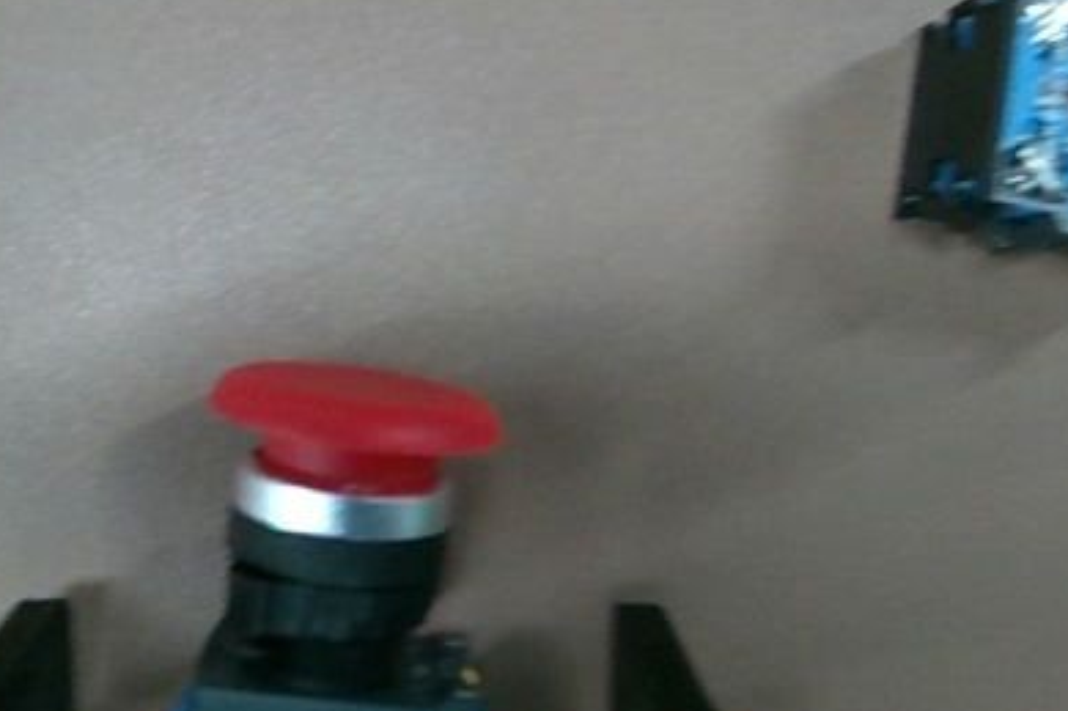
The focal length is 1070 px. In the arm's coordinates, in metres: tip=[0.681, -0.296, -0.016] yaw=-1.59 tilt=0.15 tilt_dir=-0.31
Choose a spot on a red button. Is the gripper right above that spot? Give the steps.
Red button: pixel (350, 569)
Going straight down, the gripper lands at: (342, 639)
Offset right in the image: about 0.003 m
Offset up in the image: about 0.019 m
Image right, in the arm's axes = (cos(yaw), sin(yaw)) = (cos(-1.59), sin(-1.59)) = (-0.019, -1.000)
Image up, in the arm's axes = (-sin(yaw), cos(yaw)) = (1.000, -0.019)
Move = offset right * image right + offset up * image up = 0.003 * (-0.019, -1.000) + 0.019 * (1.000, -0.019) = (0.019, -0.003) m
New position = tip + move = (0.681, -0.296) + (0.019, -0.003) = (0.700, -0.299) m
Distance to move = sqrt(0.019^2 + (-0.003)^2) = 0.019 m
Lined up (within 0.02 m)? 0.019 < 0.02, so yes
